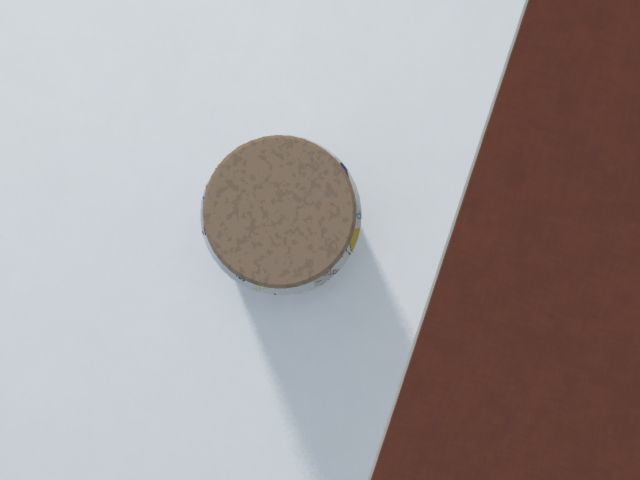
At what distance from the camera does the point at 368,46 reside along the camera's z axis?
58.4cm

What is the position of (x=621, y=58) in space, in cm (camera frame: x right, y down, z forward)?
(48.4, -29.2, 144.5)

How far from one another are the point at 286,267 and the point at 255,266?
1.6 cm

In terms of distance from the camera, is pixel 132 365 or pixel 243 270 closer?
pixel 243 270

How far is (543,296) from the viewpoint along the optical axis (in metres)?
1.422

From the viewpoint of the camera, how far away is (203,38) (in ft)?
1.918

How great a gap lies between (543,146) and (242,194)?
105.7 cm

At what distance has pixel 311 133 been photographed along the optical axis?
58.1cm

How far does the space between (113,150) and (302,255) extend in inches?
7.21

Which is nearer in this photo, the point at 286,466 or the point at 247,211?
the point at 247,211

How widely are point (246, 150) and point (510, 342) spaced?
3.384 feet

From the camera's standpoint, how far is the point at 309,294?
575 mm

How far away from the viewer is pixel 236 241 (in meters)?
0.463

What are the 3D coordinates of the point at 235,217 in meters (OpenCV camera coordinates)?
(-0.044, -0.012, 0.464)

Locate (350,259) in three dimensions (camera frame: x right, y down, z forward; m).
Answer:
(0.020, 0.013, 0.576)

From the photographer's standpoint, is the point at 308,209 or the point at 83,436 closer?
the point at 308,209

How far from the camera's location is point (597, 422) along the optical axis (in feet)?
4.628

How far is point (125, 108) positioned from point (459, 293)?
0.925 metres

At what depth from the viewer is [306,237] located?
0.463 meters

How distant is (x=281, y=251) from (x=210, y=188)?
1.93 inches

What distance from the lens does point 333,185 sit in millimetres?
465
